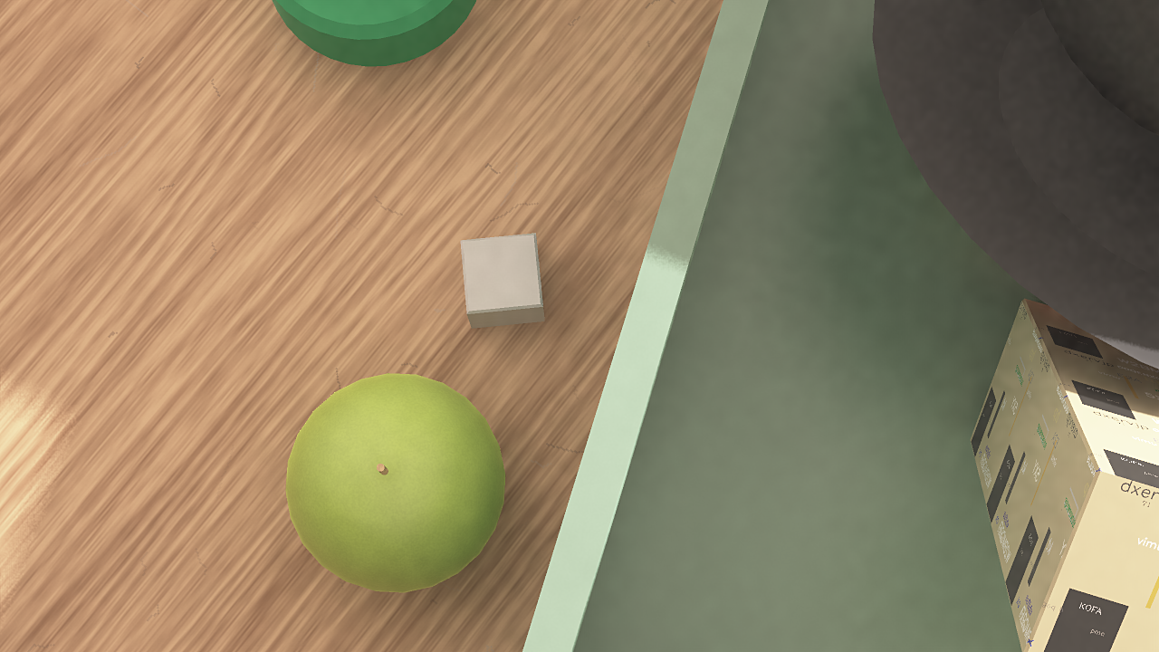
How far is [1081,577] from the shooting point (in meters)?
0.413

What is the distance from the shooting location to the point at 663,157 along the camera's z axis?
60.0 cm

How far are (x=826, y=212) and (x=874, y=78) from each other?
5.6 centimetres

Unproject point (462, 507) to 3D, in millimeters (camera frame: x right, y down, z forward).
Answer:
(-38, 58, 515)

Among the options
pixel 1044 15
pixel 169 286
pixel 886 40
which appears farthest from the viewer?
pixel 169 286

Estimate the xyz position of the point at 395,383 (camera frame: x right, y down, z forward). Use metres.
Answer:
(-0.061, 0.019, 0.528)

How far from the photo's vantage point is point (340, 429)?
51.6 centimetres

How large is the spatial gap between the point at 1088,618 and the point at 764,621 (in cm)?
16.4

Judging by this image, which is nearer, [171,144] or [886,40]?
[886,40]

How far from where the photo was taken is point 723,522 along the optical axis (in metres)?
0.570

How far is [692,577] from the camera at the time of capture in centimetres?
56.6

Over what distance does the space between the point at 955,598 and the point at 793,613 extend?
5.7 centimetres

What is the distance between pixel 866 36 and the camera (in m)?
0.606

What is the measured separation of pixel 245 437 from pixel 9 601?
0.100m

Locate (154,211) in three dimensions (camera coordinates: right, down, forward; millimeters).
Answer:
(-158, -43, 596)

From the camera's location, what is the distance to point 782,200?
59.3 cm

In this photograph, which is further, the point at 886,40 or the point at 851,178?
the point at 851,178

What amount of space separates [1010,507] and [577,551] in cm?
13.5

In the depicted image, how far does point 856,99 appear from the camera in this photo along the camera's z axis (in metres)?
0.601

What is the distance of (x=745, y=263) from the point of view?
589mm

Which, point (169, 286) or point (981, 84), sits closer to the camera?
point (981, 84)

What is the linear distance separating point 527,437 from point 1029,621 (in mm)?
210

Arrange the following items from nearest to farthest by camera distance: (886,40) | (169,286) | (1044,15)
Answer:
(886,40), (1044,15), (169,286)
